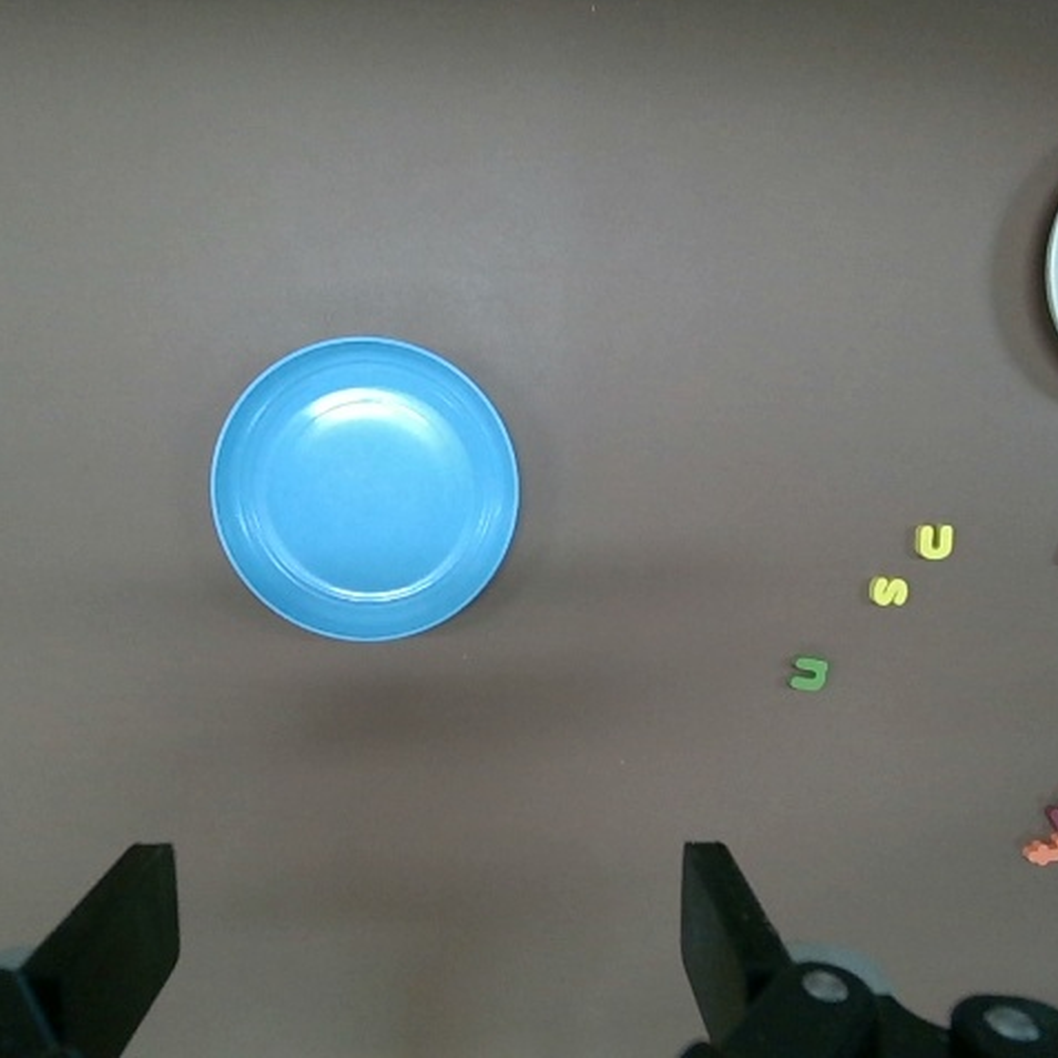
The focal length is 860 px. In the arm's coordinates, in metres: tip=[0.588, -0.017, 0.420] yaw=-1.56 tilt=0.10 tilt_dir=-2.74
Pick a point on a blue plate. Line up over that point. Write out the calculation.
Blue plate: at (362, 460)
Spot straight below the gripper: (447, 518)
Offset right in the picture ≈ -0.056 m
Offset up in the picture ≈ 0.041 m
Picture right, in the arm's axes = (cos(yaw), sin(yaw)) = (cos(-1.56), sin(-1.56)) = (0.011, -1.000)
Picture up, in the arm's axes = (-sin(yaw), cos(yaw)) = (1.000, 0.011)
Move = offset right * picture right + offset up * picture up = -0.056 * (0.011, -1.000) + 0.041 * (1.000, 0.011) = (0.040, 0.056) m
Target = tip + move = (0.588, -0.017) + (0.040, 0.056) = (0.628, 0.039) m
Distance to move = sqrt(0.040^2 + 0.056^2) = 0.069 m
Lined up to begin with (within 0.02 m)? 0.069 >= 0.02, so no
